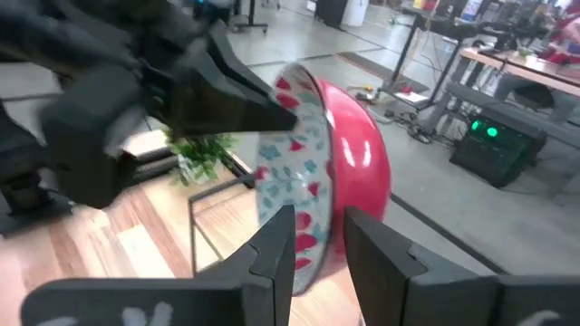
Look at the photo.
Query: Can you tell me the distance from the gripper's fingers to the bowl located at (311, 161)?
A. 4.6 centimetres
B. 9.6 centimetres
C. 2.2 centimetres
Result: B
